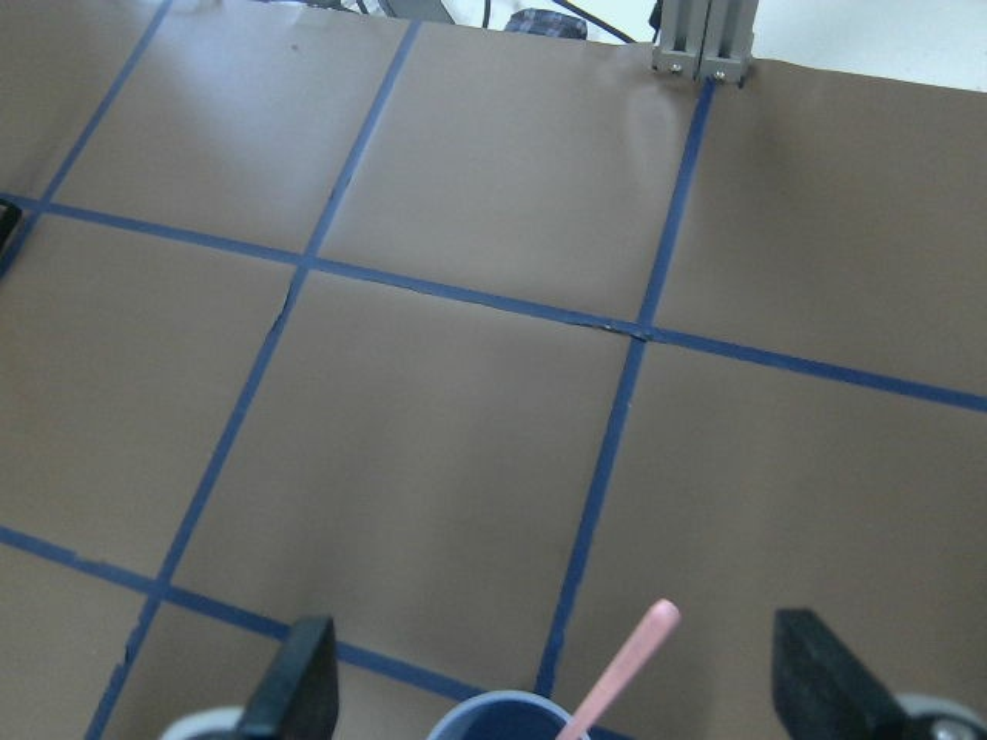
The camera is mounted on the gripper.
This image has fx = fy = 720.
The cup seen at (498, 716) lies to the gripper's left.
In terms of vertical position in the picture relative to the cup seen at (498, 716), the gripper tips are further up.
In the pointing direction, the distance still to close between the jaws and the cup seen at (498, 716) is 14.6 centimetres.
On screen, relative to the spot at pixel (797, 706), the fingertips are higher.
